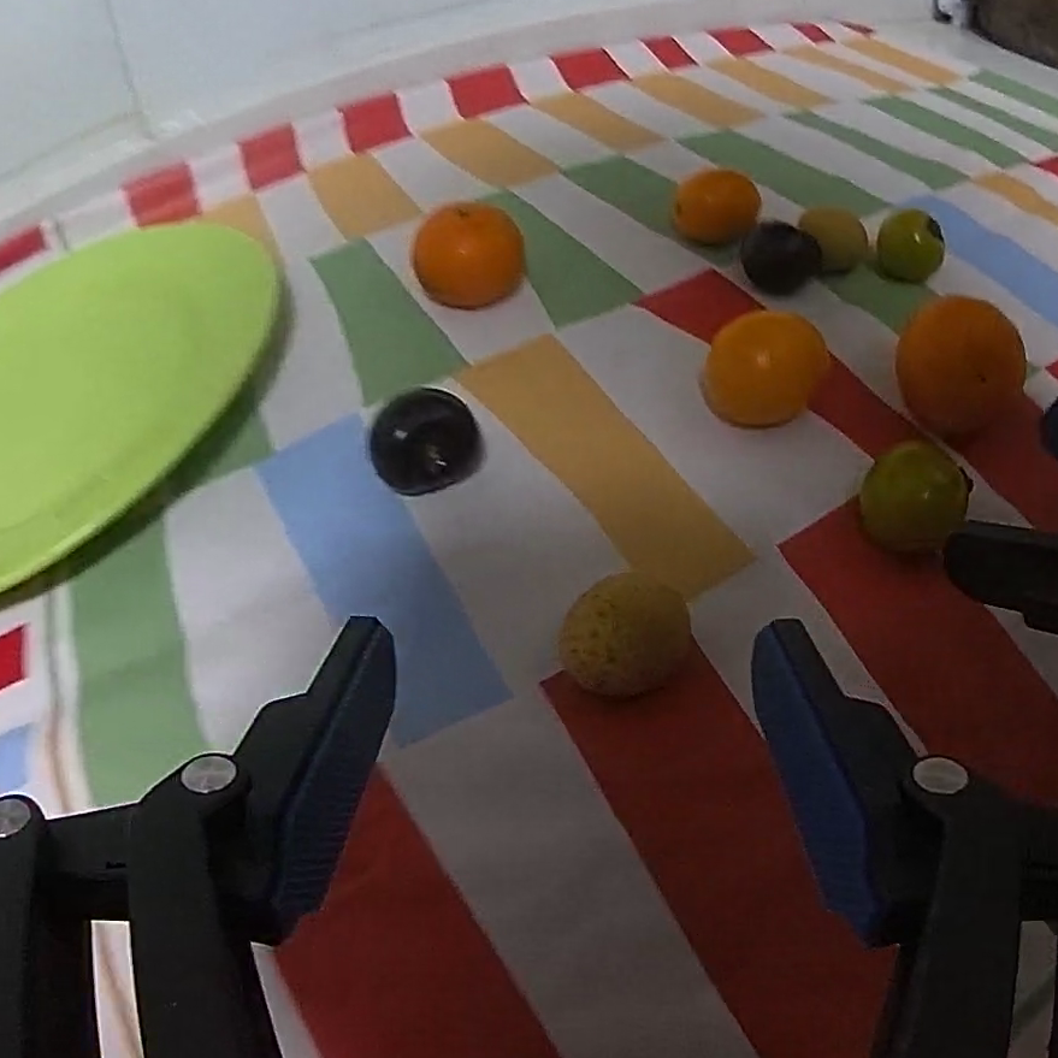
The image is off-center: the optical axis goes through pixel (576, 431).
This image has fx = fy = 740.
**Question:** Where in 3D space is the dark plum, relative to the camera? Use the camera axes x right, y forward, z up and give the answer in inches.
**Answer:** (-1.5, 7.4, 0.0)

